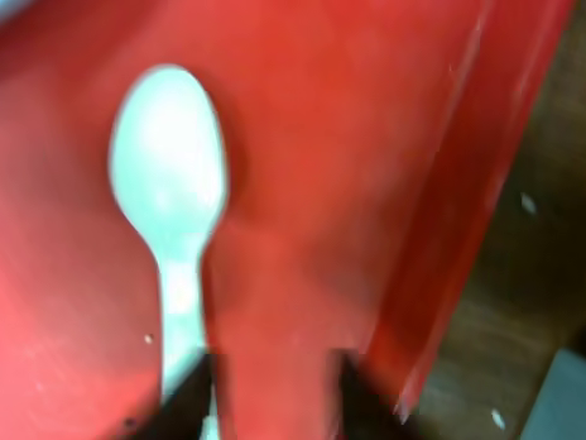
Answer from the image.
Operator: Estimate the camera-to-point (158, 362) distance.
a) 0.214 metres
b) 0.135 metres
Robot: b)
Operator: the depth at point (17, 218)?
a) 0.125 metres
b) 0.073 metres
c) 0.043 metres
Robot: a)
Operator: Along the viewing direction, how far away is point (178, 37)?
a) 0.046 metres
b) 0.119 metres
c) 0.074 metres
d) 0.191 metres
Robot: b)
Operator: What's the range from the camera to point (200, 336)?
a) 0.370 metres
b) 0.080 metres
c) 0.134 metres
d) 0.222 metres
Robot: c)
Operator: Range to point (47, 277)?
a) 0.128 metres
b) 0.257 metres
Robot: a)
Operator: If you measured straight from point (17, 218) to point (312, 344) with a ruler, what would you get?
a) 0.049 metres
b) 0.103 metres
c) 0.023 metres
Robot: b)
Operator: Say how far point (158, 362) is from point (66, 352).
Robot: 0.031 metres
